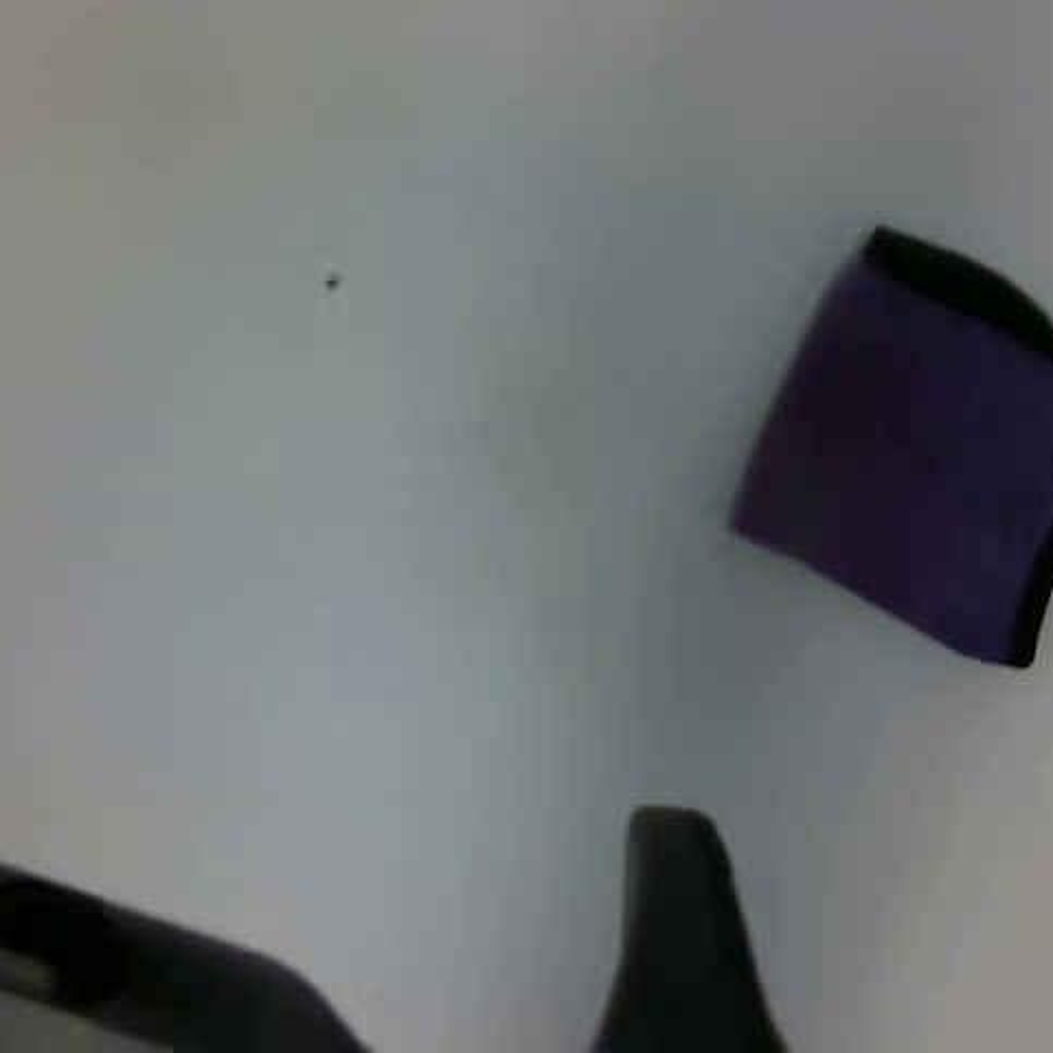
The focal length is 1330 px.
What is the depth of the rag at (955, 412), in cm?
44.8
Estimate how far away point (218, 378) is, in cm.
45.8
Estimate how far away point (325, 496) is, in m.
0.466
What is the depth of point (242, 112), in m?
0.440
